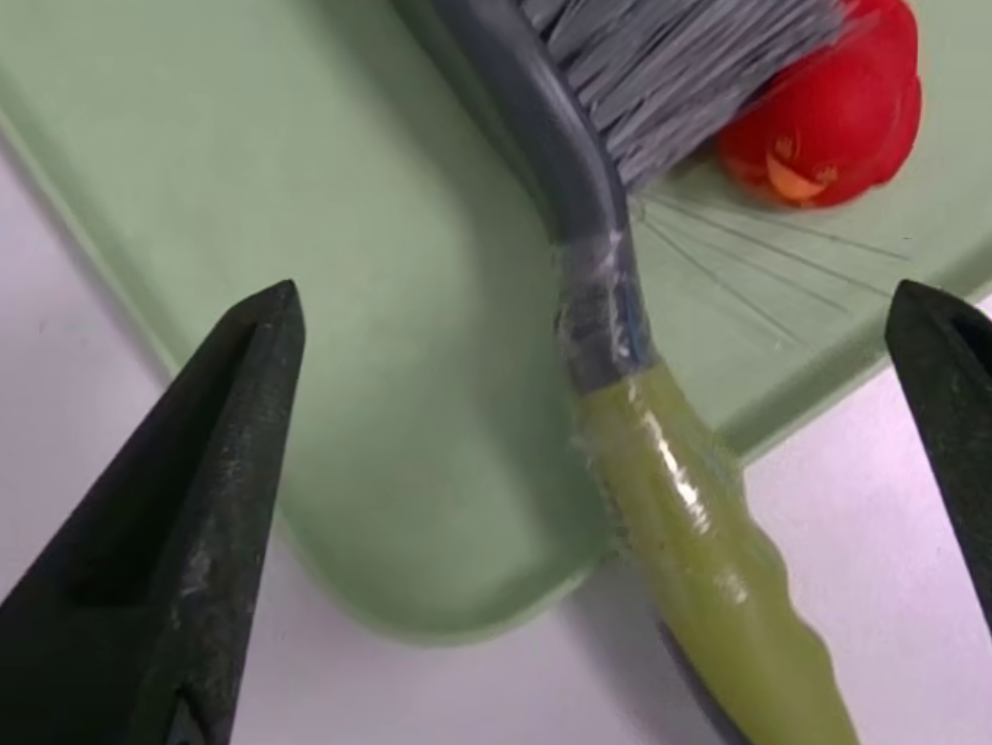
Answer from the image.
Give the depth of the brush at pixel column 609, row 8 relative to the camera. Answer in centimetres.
19.1 centimetres.
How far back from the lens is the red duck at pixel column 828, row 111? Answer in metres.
0.190 metres.
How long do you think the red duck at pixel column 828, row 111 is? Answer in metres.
0.048 metres.
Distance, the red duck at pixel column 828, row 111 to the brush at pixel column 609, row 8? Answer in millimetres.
49 millimetres.
